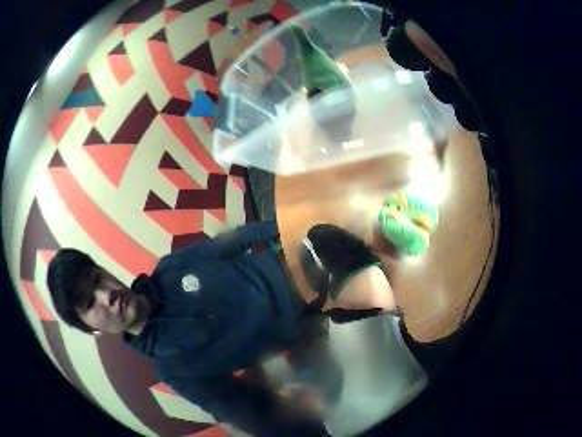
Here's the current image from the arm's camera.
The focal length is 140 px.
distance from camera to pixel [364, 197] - 20.6 cm
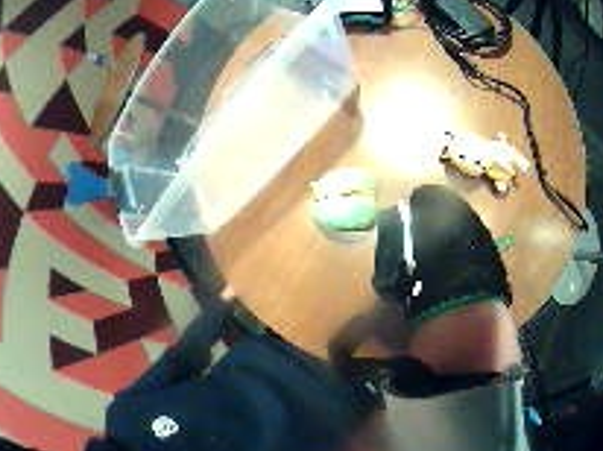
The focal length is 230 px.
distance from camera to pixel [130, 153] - 38.4 cm
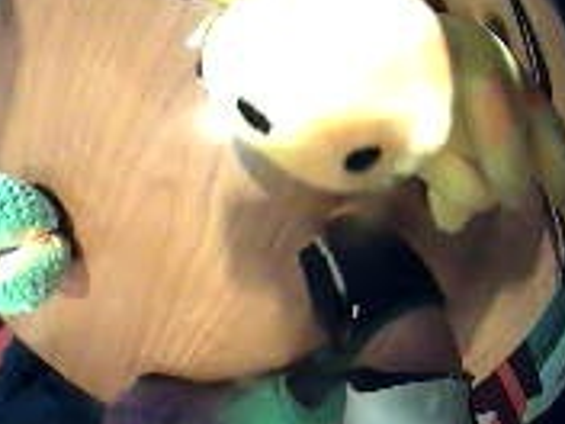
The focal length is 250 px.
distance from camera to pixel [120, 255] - 12.4 cm
